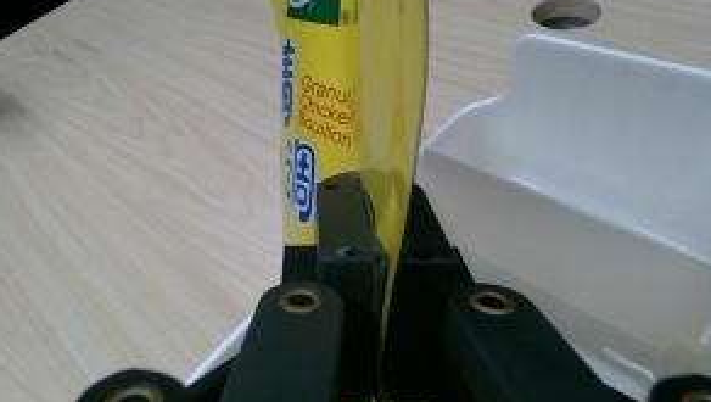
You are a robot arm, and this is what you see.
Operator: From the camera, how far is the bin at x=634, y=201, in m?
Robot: 0.267 meters.
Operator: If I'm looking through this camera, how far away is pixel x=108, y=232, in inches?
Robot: 13.4 inches.
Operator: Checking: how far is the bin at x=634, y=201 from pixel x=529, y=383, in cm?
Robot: 23.8 centimeters.
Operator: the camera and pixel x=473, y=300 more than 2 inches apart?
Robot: Yes.
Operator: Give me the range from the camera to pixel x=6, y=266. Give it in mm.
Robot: 338 millimeters.
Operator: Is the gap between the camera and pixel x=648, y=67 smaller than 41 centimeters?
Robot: Yes.
